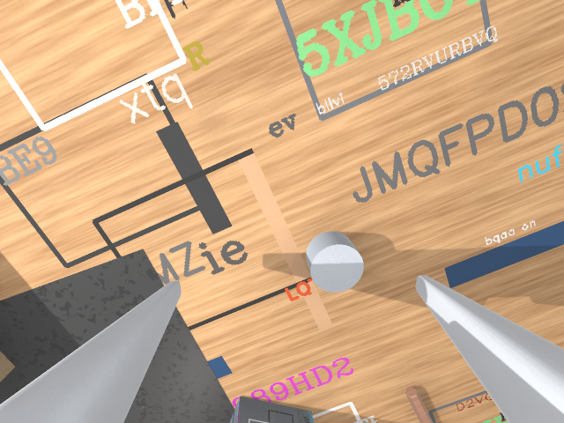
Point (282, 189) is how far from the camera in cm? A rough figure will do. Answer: about 15cm
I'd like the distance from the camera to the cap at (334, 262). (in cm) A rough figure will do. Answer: about 15cm
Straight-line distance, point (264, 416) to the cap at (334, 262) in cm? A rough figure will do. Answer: about 12cm
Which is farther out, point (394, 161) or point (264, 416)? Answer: point (264, 416)
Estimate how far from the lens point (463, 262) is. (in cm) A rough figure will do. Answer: about 17cm
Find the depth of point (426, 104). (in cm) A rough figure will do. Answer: about 14cm
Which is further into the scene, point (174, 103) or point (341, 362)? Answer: point (341, 362)
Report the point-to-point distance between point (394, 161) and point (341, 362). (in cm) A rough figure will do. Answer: about 13cm
